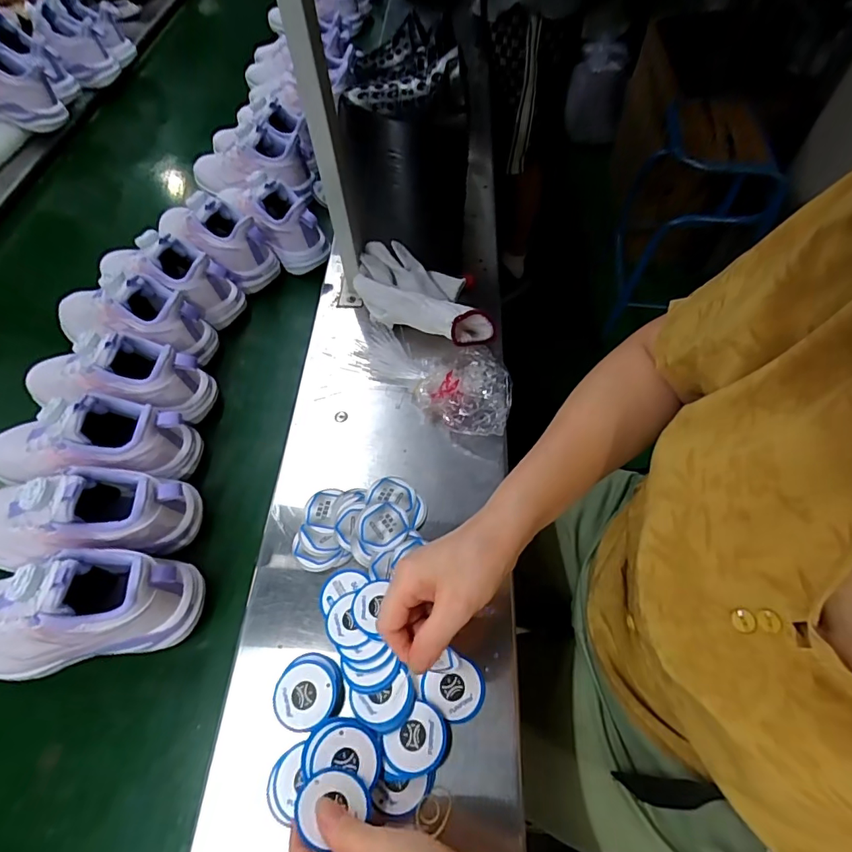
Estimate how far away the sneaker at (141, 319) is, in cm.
59.8
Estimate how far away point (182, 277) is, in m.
0.59
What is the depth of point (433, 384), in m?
0.52
